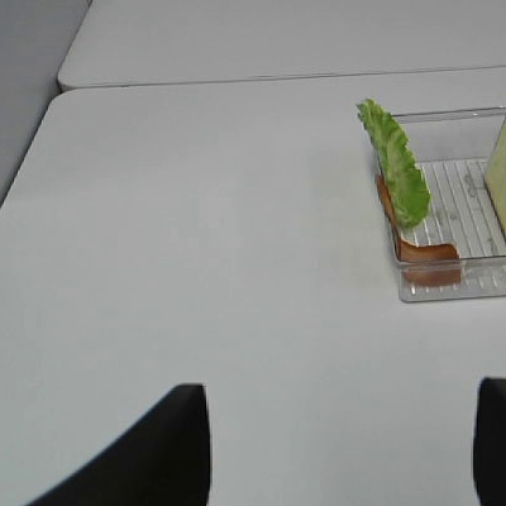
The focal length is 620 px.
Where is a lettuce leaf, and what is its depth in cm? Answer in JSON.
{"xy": [409, 192], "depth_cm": 52.7}
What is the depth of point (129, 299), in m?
0.494
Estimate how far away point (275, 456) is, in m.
0.402
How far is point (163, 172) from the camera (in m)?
0.603
